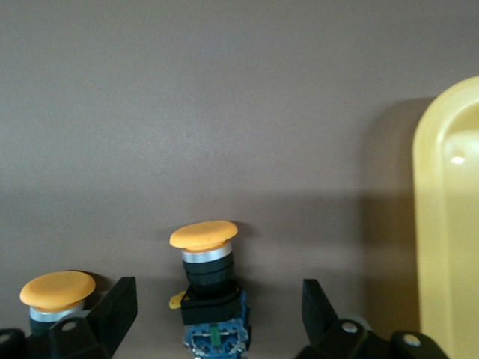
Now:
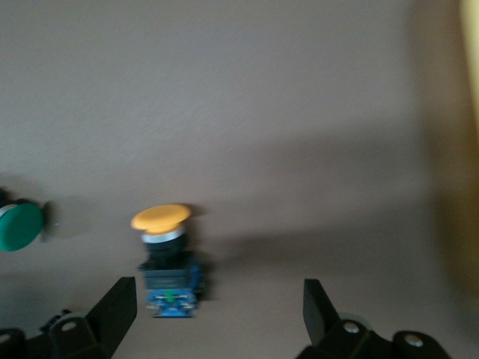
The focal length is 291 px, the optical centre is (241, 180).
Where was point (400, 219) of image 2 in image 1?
hidden
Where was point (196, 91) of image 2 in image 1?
[135, 158]
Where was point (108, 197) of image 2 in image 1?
[12, 246]
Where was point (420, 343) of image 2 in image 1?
on the gripper
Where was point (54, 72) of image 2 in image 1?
out of view
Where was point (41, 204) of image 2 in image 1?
out of view
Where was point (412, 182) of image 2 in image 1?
[340, 308]
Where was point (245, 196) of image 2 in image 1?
[162, 281]
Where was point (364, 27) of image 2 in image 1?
[316, 137]
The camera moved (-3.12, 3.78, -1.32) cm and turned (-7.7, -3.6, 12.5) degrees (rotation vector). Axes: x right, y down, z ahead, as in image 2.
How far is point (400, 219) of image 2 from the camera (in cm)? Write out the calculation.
In image 1: hidden, so can't triangulate
Depth by eye ~ 20.4 cm
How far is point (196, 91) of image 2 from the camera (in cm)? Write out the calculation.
In image 1: (135, 158)
Lens distortion: small
Corrected for the turn = (135, 158) rotated by (7.7, 3.6, -12.5) degrees = (147, 141)
Parallax in y = 141 - 91 = 50 px
Pixels from centre = 141 - 180 = -39 px
Depth = (focal length * move down - pixels from centre * move ahead) / parallax = (291 * 3.78 - (-39) * (-1.32)) / 50 = (1099.98 - 51.48) / 50 = 1048.5 / 50 = 21.0 cm
